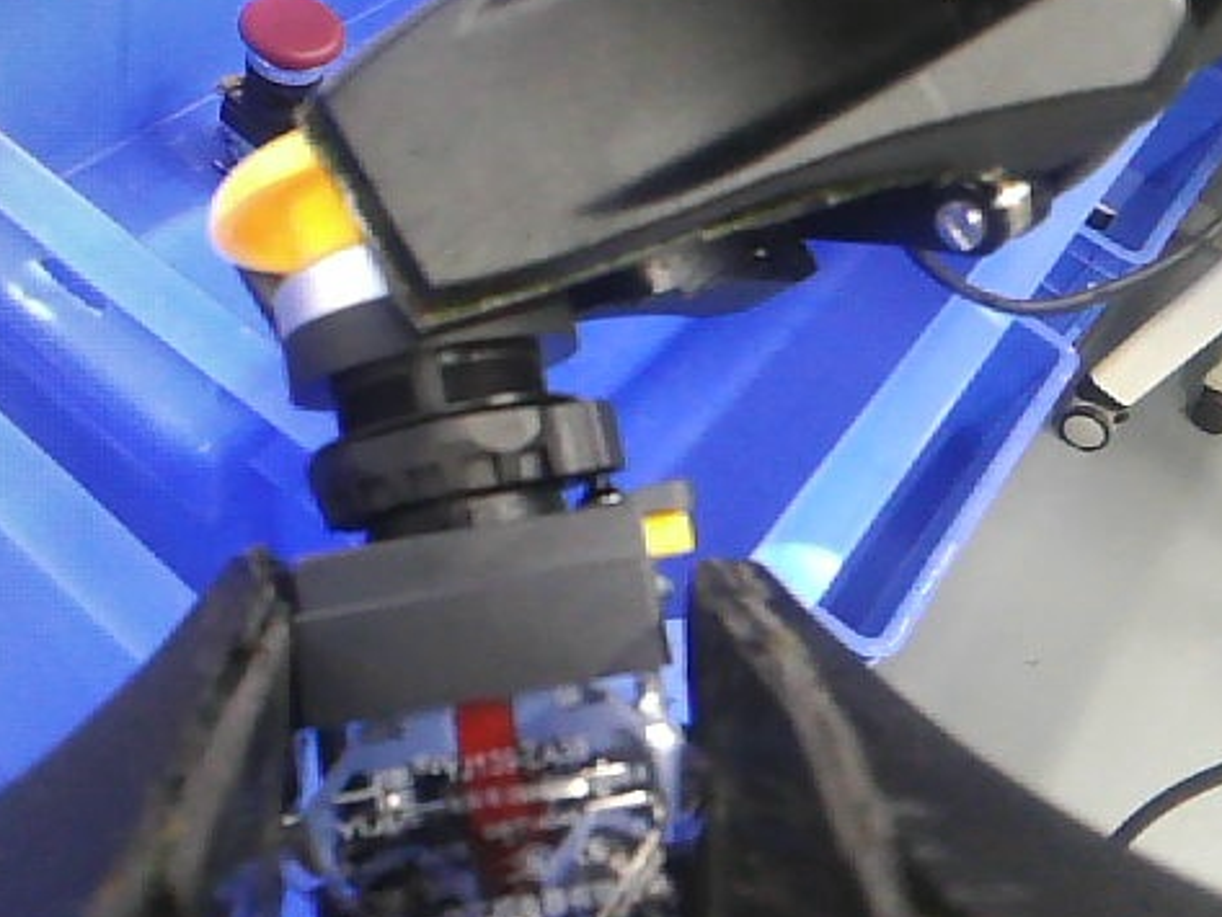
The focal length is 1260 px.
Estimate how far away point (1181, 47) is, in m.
0.121
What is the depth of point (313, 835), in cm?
10.6
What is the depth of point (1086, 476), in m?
1.598
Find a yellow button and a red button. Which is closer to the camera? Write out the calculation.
Yellow button: at (282, 215), depth ≈ 11.5 cm
Red button: at (288, 27), depth ≈ 46.0 cm
Compare the depths: 11.5 < 46.0
Closer to the camera: yellow button
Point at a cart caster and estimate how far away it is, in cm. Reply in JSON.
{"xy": [1218, 409], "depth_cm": 166.5}
